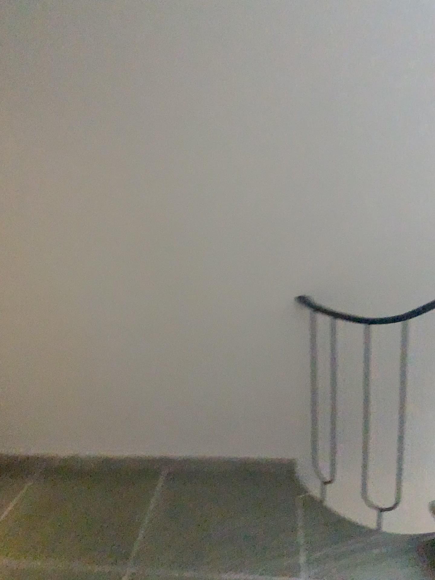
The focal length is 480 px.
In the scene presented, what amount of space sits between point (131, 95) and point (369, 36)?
105 centimetres

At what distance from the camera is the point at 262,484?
235 centimetres

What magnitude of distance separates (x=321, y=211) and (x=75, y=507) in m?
1.78

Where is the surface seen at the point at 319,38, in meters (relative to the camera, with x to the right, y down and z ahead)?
(0.44, -1.04, 2.05)

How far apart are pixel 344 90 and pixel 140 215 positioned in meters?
1.07

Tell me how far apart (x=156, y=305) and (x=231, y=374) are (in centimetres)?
50

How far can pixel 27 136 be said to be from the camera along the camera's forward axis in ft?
7.50

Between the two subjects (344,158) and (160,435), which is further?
(160,435)

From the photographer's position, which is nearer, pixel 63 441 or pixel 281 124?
pixel 281 124

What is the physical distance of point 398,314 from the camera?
2.25 m

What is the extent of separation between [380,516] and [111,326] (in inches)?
66.5

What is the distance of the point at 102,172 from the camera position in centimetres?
228

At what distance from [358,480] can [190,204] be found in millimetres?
1622

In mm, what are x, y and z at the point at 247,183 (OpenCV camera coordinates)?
(139, -459, 2213)

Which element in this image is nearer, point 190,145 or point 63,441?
point 190,145

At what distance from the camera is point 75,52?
2.18 meters

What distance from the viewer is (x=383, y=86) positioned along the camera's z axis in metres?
2.05

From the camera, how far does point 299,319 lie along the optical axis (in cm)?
231

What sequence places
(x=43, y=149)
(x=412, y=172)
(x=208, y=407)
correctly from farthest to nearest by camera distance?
(x=208, y=407) → (x=43, y=149) → (x=412, y=172)

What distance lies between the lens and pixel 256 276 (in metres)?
2.30

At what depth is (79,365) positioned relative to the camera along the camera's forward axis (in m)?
2.51

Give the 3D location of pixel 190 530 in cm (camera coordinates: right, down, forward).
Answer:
(-11, 105, 205)

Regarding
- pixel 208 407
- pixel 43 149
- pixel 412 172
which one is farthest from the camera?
pixel 208 407
